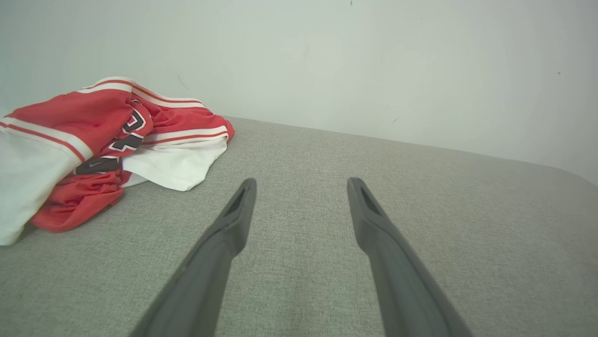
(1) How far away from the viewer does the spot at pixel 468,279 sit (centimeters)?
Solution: 21.3cm
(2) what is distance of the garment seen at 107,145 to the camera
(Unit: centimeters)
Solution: 23.8cm
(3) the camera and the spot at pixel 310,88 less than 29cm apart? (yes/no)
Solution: No
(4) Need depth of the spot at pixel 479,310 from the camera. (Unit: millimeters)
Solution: 192mm
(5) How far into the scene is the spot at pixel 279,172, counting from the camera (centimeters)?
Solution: 30.3cm
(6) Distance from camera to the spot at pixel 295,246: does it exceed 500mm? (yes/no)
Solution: No
